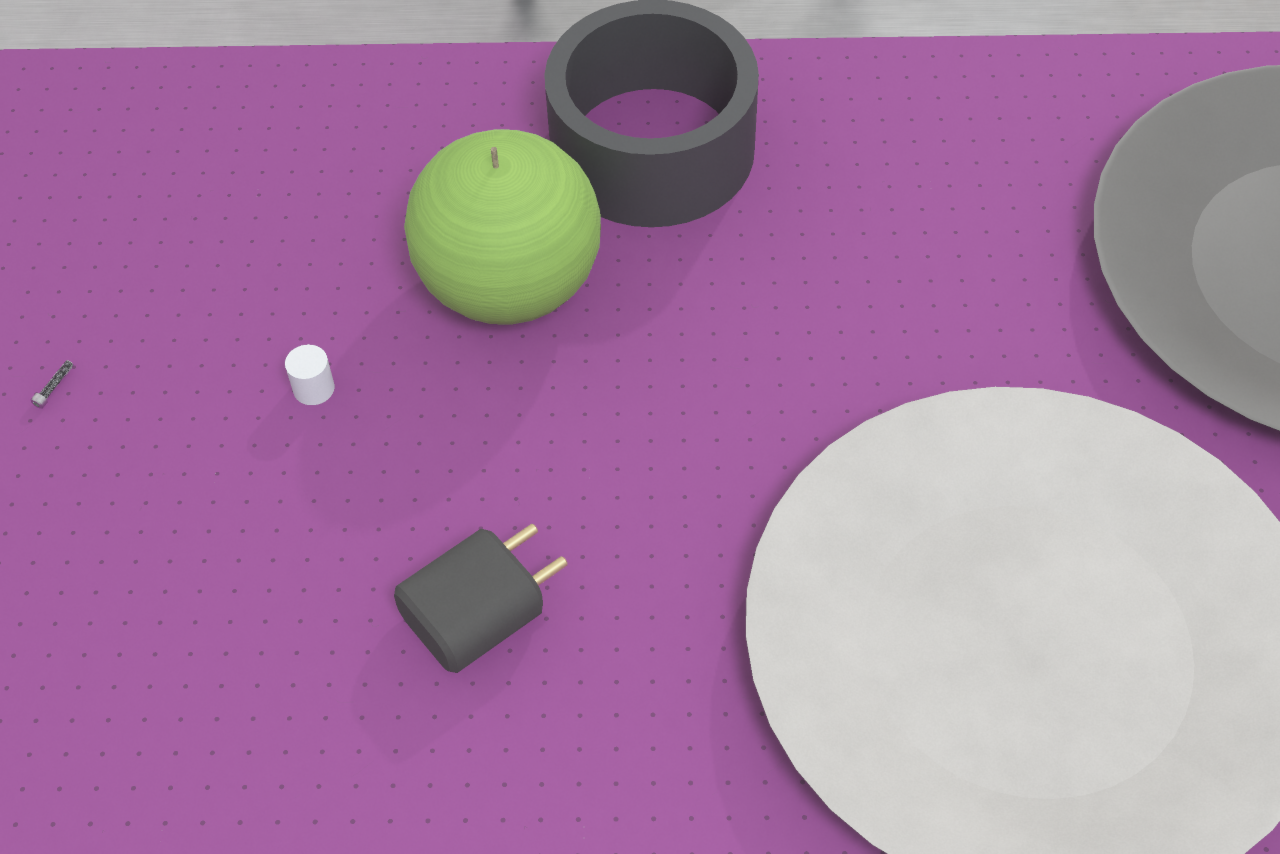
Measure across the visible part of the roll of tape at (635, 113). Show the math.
True size: about 9.1 cm
Endpoints: (547, 113), (756, 113)
Size in pixels = 756 - 547 = 209 px
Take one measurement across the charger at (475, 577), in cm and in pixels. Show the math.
True size: about 4.0 cm
Endpoints: (454, 546), (514, 631)
Size in pixels = sqrt((514 - 454)^2 + (631 - 546)^2) = 104 px
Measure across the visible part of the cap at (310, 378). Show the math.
True size: about 2.5 cm
Endpoints: (301, 346), (318, 403)
Size in pixels = sqrt((318 - 301)^2 + (403 - 346)^2) = 59 px
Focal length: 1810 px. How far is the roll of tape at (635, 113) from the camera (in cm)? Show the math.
Distance from the camera = focal length * true size / size in pixels = 1810 * 9.1 / 209 = 78.8 cm
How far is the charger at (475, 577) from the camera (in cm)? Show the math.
Distance from the camera = focal length * true size / size in pixels = 1810 * 4.0 / 104 = 69.6 cm
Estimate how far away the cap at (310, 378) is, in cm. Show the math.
Distance from the camera = focal length * true size / size in pixels = 1810 * 2.5 / 59 = 76.7 cm
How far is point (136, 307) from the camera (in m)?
0.792
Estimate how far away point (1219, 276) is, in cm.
78.7
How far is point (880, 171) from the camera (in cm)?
82.9
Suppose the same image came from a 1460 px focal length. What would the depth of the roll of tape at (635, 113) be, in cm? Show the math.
Distance from the camera = focal length * true size / size in pixels = 1460 * 9.1 / 209 = 63.6 cm
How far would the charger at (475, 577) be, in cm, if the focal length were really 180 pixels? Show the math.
Distance from the camera = focal length * true size / size in pixels = 180 * 4.0 / 104 = 6.9 cm
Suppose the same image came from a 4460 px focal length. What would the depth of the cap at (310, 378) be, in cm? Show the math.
Distance from the camera = focal length * true size / size in pixels = 4460 * 2.5 / 59 = 189.0 cm
